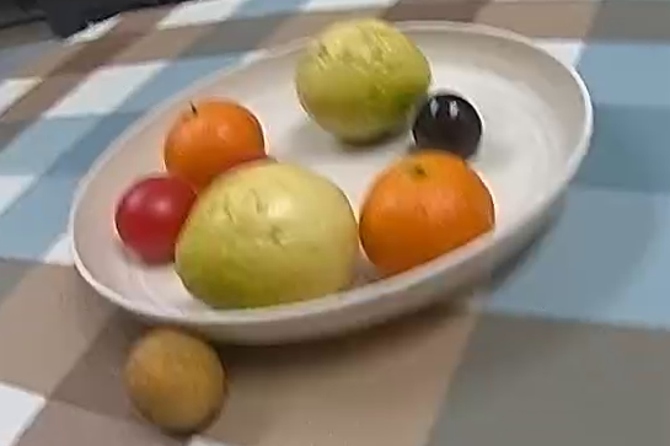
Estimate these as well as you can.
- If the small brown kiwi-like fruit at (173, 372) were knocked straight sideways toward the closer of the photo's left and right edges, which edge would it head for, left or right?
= left
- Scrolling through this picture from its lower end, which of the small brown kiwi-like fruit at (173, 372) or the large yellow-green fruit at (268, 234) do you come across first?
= the small brown kiwi-like fruit
